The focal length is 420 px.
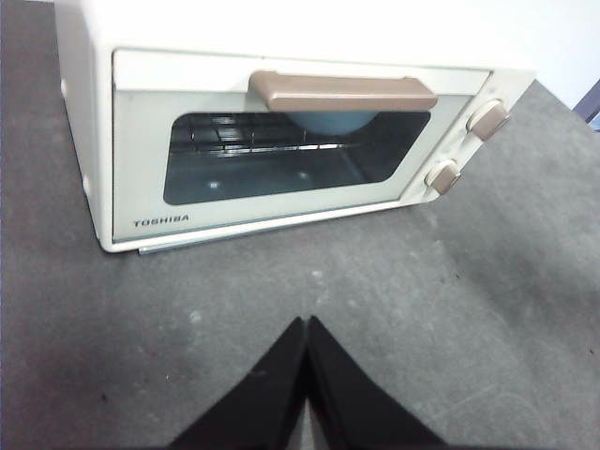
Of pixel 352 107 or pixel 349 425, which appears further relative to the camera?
pixel 352 107

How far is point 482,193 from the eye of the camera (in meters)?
0.615

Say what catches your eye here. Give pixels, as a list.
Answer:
- oven (282, 151)
- wire rack (235, 140)

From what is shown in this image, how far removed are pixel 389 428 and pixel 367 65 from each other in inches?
10.36

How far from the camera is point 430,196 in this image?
19.52 inches

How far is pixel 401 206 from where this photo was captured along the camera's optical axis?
0.539 m

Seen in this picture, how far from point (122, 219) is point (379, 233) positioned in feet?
0.920

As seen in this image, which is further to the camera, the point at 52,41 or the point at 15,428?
the point at 52,41

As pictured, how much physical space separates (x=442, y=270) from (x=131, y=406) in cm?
34.0

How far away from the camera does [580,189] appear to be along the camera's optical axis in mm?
722

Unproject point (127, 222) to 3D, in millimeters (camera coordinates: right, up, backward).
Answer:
(-134, 2, -318)

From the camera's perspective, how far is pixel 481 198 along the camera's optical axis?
60.5 centimetres

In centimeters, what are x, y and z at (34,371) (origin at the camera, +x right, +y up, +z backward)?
(-18.4, -9.9, -28.8)

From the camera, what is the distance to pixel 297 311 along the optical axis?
386 mm

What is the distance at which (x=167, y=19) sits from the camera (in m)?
0.235

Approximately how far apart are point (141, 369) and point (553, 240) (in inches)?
21.67

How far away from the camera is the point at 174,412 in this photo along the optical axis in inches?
11.84
